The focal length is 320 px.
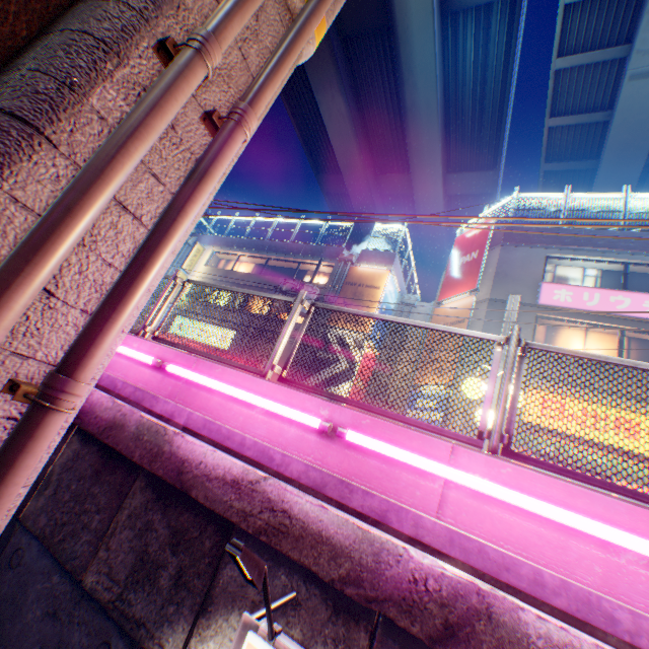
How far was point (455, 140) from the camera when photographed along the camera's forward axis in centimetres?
2608

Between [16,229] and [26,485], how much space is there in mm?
1718

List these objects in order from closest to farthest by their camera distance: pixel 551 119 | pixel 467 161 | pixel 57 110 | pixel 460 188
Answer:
pixel 57 110 → pixel 551 119 → pixel 467 161 → pixel 460 188

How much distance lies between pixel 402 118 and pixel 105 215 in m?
29.5

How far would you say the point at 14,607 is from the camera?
9.68ft

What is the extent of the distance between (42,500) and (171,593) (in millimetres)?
1959

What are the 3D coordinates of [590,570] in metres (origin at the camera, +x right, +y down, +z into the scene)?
(1.70, 1.57, 2.07)

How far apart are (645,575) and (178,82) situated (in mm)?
4387

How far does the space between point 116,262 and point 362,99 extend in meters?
29.5

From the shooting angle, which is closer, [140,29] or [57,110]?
[57,110]

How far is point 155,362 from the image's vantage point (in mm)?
3916

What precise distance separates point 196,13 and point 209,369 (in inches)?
131

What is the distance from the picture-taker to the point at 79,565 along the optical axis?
289cm

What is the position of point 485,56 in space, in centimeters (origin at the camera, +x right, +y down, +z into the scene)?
(1026, -1713, 2072)

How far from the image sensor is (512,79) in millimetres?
21688

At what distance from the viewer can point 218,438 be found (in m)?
2.87

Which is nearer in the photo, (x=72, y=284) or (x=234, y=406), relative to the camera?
(x=72, y=284)

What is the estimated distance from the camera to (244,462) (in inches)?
105

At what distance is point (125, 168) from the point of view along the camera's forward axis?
6.72 feet

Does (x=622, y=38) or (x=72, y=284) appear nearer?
(x=72, y=284)

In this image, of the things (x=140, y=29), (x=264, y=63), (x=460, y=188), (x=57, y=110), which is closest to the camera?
(x=57, y=110)

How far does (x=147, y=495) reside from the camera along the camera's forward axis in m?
2.97

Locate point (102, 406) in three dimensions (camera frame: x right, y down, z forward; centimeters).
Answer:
(-236, 87, 346)
